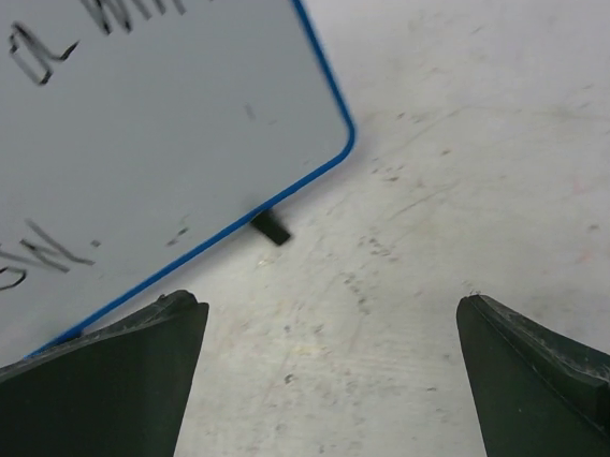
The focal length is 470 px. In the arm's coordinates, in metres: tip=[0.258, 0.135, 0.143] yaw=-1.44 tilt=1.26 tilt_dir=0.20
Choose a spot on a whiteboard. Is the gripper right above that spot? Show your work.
Whiteboard: pixel (115, 114)
Spot straight below the gripper: (381, 361)
Gap right in the image ~ -0.114 m
Gap up in the image ~ 0.107 m
Image right, in the arm's axes = (cos(yaw), sin(yaw)) = (cos(-1.44), sin(-1.44)) = (0.130, -0.991)
Image up, in the arm's axes = (-sin(yaw), cos(yaw)) = (0.991, 0.130)
Move = gap right * image right + gap up * image up = -0.114 * (0.130, -0.991) + 0.107 * (0.991, 0.130) = (0.091, 0.127) m
Goal = tip + move = (0.258, 0.135) + (0.091, 0.127) = (0.349, 0.262) m
Distance to move = sqrt(0.091**2 + 0.127**2) = 0.156 m
Lined up (within 0.02 m)? 0.156 >= 0.02, so no
